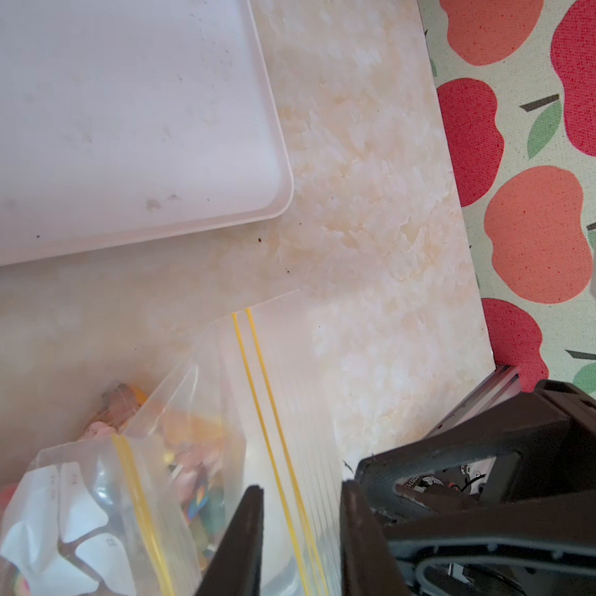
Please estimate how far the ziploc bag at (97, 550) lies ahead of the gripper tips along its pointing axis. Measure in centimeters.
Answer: 1.6 cm
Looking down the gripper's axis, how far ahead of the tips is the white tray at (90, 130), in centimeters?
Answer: 19.2 cm
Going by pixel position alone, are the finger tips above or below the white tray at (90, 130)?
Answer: below
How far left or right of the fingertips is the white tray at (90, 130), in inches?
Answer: left 5.4 in
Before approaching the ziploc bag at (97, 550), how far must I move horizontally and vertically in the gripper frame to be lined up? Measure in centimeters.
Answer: left 7.5 cm and down 5.0 cm
